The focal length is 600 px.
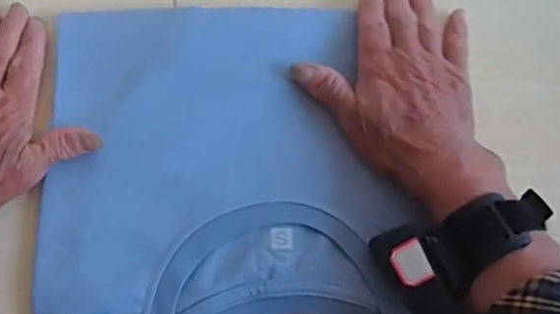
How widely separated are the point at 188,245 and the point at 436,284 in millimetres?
156

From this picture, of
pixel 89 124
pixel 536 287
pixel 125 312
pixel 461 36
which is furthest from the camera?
pixel 461 36

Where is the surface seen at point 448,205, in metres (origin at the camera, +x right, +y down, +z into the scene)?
(0.099, 0.029, 0.366)

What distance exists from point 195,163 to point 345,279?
0.412ft

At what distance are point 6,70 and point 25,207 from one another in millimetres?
97

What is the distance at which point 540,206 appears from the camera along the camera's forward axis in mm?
381

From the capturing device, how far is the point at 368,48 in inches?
16.94

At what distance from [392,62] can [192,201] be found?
0.537ft

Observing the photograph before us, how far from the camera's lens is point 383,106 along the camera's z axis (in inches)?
15.68

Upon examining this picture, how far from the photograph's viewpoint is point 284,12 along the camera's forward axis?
450mm

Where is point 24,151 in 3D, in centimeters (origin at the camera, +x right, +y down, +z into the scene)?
(-16.6, -0.4, 38.1)

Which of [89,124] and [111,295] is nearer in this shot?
[111,295]

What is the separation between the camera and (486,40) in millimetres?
489

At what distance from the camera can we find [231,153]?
1.352 feet

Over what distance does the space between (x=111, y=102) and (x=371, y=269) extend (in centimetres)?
20.9

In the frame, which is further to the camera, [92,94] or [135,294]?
[92,94]

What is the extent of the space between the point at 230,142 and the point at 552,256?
20.6 centimetres

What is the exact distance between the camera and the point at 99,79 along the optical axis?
42.2 centimetres

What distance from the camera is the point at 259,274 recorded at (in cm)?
38.4

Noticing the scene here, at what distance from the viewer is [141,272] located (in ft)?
1.243

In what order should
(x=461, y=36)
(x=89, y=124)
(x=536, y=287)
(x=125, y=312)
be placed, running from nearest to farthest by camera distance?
(x=536, y=287)
(x=125, y=312)
(x=89, y=124)
(x=461, y=36)

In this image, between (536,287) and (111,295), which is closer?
(536,287)

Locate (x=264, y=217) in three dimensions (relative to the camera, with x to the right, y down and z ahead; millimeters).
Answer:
(-10, 40, 397)
